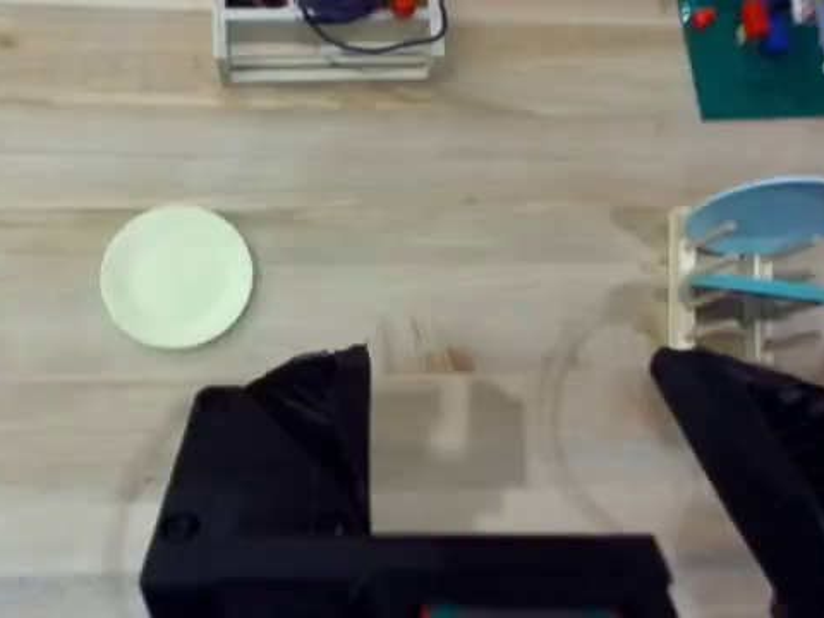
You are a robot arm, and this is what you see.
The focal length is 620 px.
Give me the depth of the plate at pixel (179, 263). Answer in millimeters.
493 millimeters
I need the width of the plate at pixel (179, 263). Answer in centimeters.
11.7 centimeters
